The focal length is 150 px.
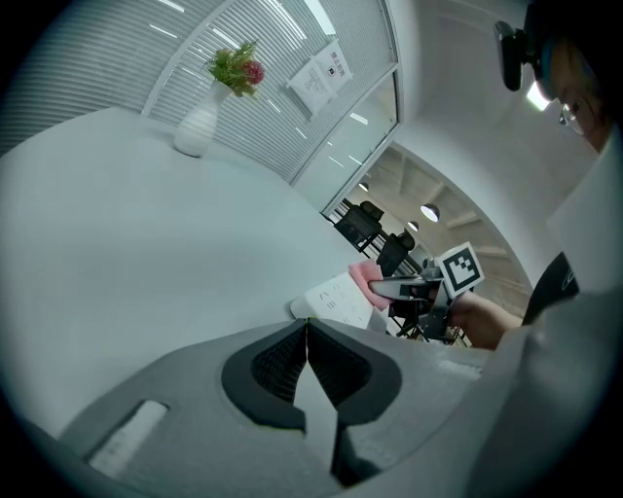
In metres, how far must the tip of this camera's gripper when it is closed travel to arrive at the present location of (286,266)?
0.125

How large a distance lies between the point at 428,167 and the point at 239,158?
232.7 cm

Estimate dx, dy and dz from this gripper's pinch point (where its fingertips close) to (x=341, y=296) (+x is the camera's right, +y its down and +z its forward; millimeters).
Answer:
(37, 20, 97)

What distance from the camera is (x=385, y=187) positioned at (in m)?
4.313

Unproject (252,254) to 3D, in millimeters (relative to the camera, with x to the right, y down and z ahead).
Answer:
(-80, 11, 195)

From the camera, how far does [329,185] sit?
1780mm

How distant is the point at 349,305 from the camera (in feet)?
0.663

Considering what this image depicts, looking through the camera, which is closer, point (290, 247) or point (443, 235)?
point (290, 247)

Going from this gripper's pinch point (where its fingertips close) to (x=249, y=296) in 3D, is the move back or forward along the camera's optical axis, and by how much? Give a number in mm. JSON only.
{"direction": "forward", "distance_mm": 32}

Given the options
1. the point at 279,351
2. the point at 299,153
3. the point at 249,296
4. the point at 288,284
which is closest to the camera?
the point at 279,351

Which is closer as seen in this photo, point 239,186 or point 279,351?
point 279,351

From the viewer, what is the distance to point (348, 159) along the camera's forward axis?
63.89 inches

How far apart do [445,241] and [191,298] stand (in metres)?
5.529

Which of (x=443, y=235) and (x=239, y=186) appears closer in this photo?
(x=239, y=186)

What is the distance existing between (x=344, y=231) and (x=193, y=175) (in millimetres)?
1851

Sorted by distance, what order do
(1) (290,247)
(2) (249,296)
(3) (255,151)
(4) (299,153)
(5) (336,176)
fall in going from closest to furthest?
(2) (249,296) → (1) (290,247) → (3) (255,151) → (4) (299,153) → (5) (336,176)

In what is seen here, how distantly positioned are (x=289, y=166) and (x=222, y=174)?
90.2cm

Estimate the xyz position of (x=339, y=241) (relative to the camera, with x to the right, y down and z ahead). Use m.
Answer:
(0.115, -0.018, 0.576)

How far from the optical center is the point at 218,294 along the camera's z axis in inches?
4.68

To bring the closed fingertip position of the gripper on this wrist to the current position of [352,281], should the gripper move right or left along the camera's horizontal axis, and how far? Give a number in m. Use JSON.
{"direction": "right", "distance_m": 0.074}

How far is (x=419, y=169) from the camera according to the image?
3.172 m

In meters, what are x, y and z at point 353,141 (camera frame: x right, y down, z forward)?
(0.503, -1.217, 1.449)

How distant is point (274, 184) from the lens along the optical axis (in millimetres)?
648

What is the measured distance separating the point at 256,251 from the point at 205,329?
0.129 m

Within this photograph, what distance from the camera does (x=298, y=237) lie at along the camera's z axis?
34.3cm

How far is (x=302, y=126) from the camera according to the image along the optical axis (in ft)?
2.954

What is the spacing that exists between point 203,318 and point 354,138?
1.955m
